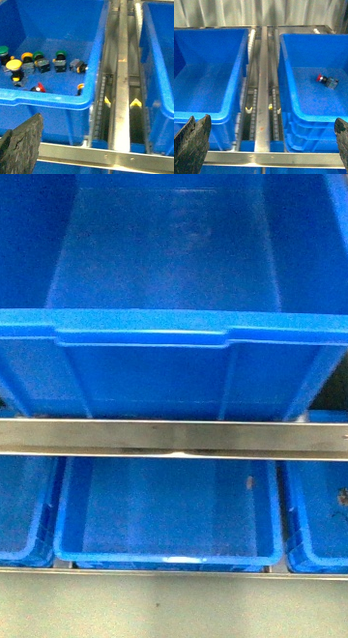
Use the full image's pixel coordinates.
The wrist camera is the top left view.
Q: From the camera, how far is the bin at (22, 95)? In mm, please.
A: 297
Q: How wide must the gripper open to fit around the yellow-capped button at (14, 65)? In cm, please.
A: 4.6
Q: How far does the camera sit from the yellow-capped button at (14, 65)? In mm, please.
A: 517
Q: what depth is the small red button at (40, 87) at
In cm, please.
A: 51.2
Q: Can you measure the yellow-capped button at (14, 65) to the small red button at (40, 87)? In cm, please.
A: 9.7
